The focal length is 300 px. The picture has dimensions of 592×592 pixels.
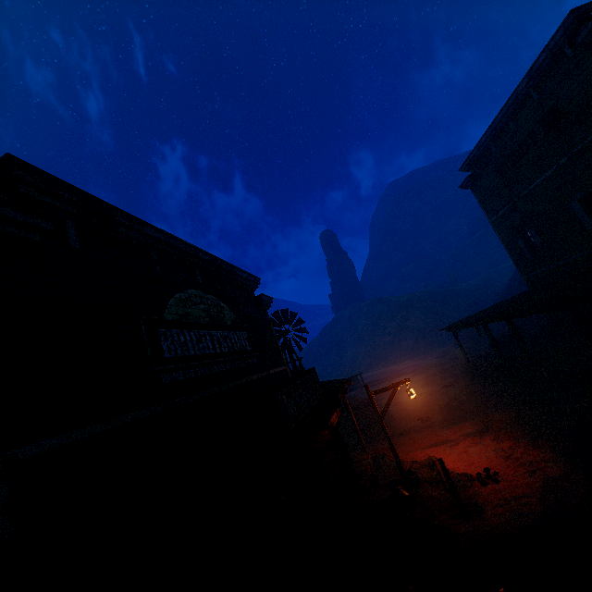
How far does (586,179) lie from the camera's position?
12352 millimetres

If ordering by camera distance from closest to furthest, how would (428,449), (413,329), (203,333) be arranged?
1. (203,333)
2. (428,449)
3. (413,329)

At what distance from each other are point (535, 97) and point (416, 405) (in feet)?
55.8

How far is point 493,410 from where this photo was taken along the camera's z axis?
13.3m

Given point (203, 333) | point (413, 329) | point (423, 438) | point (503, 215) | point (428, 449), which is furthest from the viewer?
point (413, 329)

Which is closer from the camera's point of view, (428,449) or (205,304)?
(205,304)

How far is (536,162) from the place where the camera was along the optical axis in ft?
46.8

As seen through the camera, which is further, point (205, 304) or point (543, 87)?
point (543, 87)

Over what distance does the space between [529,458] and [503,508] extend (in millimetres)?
2505

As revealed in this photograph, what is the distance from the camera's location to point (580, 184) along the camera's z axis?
12.7 metres

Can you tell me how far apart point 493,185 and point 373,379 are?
27.2m

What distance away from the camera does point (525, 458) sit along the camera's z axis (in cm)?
884

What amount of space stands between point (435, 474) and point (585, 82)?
50.0 ft

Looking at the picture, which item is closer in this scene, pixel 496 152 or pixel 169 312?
pixel 169 312

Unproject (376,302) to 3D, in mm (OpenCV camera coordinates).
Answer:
(17534, 1303, 64125)

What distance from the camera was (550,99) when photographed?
41.1 feet

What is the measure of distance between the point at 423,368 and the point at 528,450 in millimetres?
23844

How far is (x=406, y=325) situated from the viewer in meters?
52.3

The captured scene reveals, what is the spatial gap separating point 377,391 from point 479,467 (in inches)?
146

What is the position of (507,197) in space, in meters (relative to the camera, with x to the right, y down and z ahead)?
(11.96, -5.57, 16.75)

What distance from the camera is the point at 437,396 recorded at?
750 inches

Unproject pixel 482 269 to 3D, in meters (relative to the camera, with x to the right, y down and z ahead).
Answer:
(43.84, -6.20, 69.62)

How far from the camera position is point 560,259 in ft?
49.2
